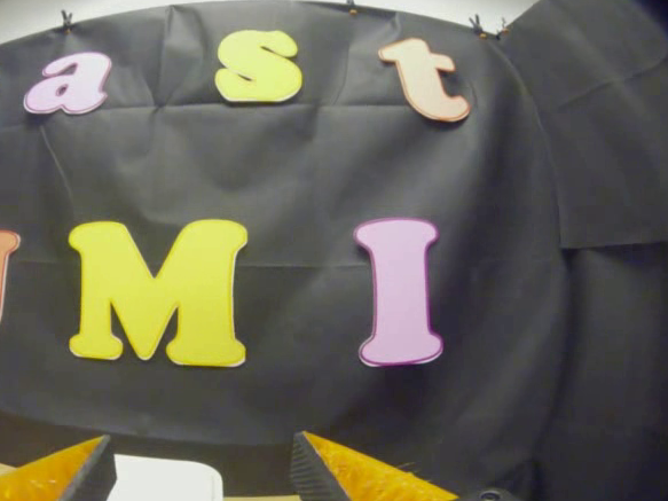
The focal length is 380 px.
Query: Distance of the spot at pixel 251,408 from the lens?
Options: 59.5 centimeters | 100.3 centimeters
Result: 59.5 centimeters
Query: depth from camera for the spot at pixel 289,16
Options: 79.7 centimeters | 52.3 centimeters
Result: 79.7 centimeters
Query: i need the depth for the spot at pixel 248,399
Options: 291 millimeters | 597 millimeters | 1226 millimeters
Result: 597 millimeters
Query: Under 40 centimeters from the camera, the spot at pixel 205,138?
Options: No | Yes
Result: No
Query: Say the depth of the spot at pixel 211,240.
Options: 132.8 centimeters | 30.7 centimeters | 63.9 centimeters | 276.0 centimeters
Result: 63.9 centimeters
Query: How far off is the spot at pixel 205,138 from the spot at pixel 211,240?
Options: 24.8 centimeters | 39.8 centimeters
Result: 24.8 centimeters
